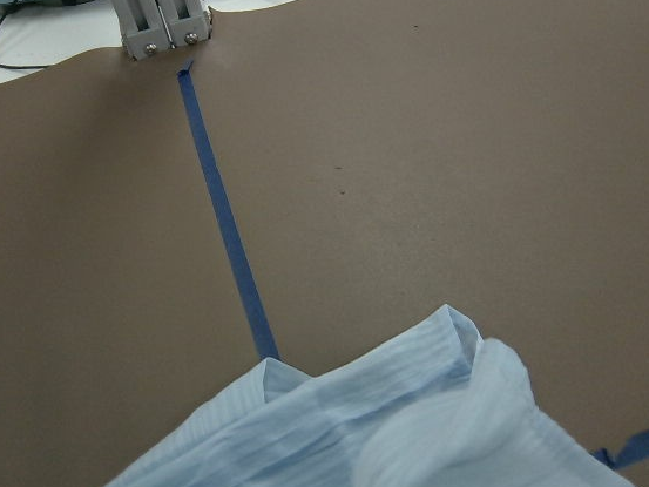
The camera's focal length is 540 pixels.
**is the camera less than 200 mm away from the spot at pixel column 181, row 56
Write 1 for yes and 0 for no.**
0

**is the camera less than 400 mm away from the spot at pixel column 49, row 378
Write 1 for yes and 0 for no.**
1

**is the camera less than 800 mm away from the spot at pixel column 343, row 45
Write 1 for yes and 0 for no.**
1

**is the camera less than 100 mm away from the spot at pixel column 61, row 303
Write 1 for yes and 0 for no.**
0

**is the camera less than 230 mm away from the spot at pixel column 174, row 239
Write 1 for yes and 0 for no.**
0

